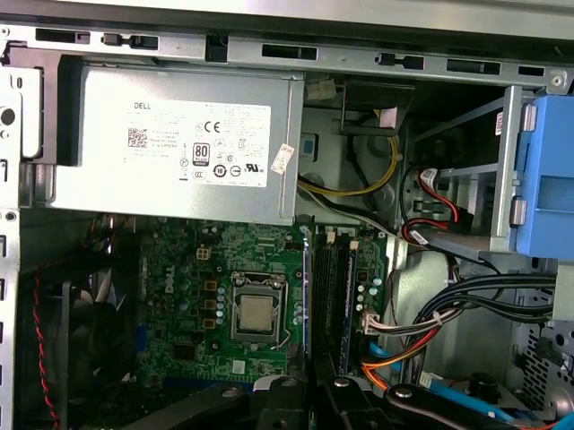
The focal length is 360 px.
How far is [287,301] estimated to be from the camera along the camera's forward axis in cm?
33.7

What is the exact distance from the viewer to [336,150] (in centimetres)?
33.8

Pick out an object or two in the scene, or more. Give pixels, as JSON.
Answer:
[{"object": "ram", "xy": [307, 296]}]

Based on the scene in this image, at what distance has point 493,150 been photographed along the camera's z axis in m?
0.201

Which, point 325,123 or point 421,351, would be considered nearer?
point 421,351

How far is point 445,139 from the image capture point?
0.276 metres

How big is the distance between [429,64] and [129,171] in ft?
0.534

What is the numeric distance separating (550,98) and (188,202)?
18.9 centimetres

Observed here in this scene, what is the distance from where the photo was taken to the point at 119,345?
272 millimetres

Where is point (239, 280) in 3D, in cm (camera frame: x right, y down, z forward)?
(-4.4, 5.7, 33.3)

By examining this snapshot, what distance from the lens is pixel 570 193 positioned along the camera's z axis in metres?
0.179

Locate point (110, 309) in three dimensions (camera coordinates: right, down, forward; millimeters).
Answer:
(-122, 63, 246)

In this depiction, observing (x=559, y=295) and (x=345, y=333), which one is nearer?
(x=559, y=295)

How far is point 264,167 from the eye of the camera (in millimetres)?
187

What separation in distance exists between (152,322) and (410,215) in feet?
0.869

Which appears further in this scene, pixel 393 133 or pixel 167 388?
pixel 167 388

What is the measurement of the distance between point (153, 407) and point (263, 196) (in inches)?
8.92

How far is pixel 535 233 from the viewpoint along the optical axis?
0.178m
